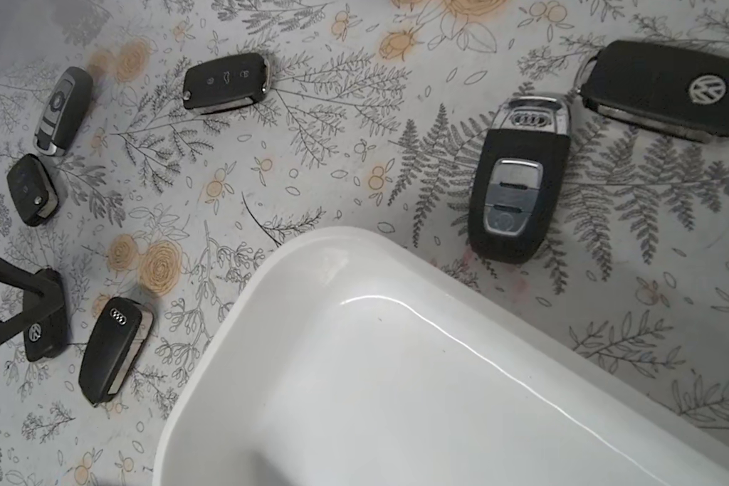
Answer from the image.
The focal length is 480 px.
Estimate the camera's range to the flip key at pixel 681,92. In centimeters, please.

The camera is 20.8 centimeters from the flip key at pixel 681,92.

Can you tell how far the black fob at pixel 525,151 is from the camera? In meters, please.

The black fob at pixel 525,151 sits about 0.232 meters away.

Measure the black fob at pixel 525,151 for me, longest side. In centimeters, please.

8.1 centimeters.

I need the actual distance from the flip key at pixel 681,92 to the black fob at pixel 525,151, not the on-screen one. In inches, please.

It comes to 2.6 inches.

